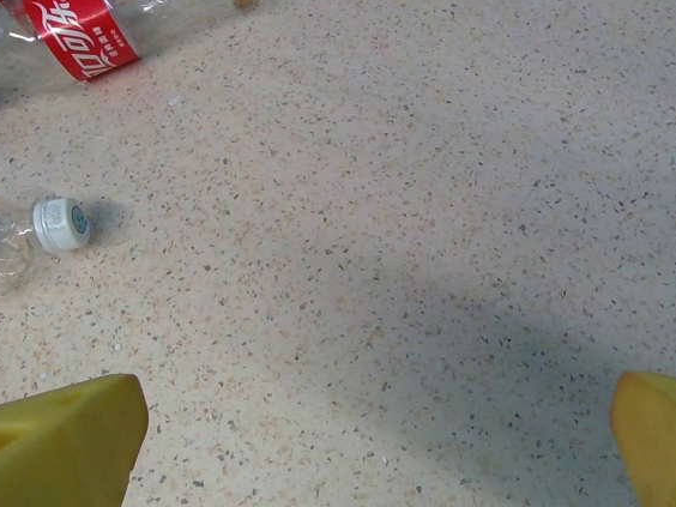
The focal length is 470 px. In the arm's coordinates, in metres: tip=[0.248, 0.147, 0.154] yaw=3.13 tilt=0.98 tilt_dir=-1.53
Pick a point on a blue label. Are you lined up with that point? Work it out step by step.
Blue label: pixel (78, 218)
Where the gripper would land if lowered vertically: (400, 450)
Offset right in the image: about -0.181 m
Offset up in the image: about 0.120 m
Image right, in the arm's axes = (cos(yaw), sin(yaw)) = (cos(3.13), sin(3.13)) = (-1.000, 0.012)
Image up, in the arm's axes = (-sin(yaw), cos(yaw)) = (-0.012, -1.000)
Move = offset right * image right + offset up * image up = -0.181 * (-1.000, 0.012) + 0.120 * (-0.012, -1.000) = (0.180, -0.122) m
Goal = tip + move = (0.248, 0.147) + (0.180, -0.122) = (0.428, 0.025) m
Length of the move = sqrt(0.180^2 + (-0.122)^2) = 0.217 m
Lined up (within 0.02 m)? 0.217 >= 0.02, so no
